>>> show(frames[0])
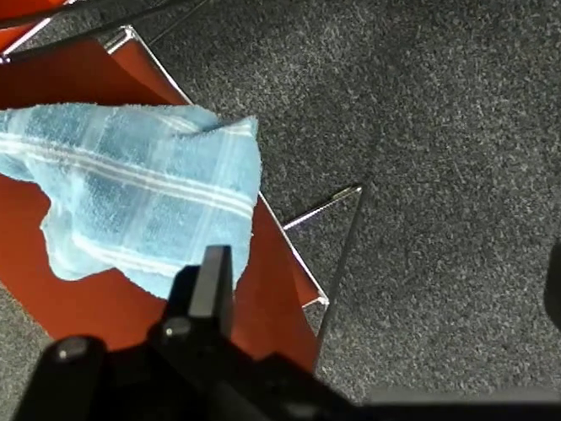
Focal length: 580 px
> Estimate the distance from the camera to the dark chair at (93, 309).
Looking through the camera, the dark chair at (93, 309) is about 88.4cm away.
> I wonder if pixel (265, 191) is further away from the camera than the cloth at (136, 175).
Yep
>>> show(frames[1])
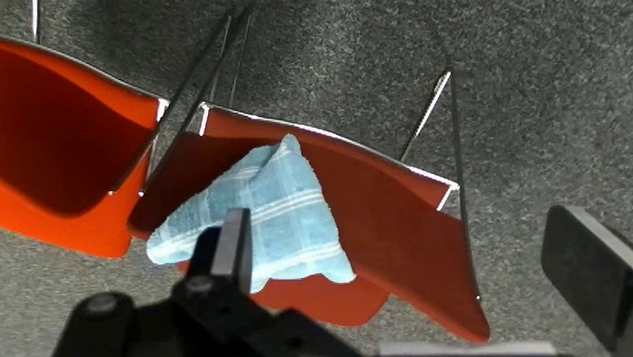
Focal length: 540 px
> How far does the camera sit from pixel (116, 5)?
From the lens, pixel (116, 5) is about 124.2cm away.
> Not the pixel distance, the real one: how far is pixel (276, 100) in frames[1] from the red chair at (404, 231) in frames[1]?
In the real scene, pixel (276, 100) in frames[1] and the red chair at (404, 231) in frames[1] are separated by 71.2cm, point to point.
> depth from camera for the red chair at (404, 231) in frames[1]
The camera is separated from the red chair at (404, 231) in frames[1] by 72.7cm.
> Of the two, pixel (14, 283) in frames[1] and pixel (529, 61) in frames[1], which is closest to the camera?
Between pixel (14, 283) in frames[1] and pixel (529, 61) in frames[1], the lens is nearest to pixel (529, 61) in frames[1].
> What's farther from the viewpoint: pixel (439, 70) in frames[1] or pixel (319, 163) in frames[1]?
Of pixel (439, 70) in frames[1] and pixel (319, 163) in frames[1], the more remote from the camera is pixel (439, 70) in frames[1].
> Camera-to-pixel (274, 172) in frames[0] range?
The distance between the lens and pixel (274, 172) in frames[0] is 121.6cm.
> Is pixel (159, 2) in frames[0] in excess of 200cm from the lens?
Nope
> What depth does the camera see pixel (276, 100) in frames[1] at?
The distance between the lens and pixel (276, 100) in frames[1] is 134.9cm.
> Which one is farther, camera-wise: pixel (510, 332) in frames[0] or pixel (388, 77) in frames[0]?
Of pixel (510, 332) in frames[0] and pixel (388, 77) in frames[0], the one farther from the camera is pixel (510, 332) in frames[0].
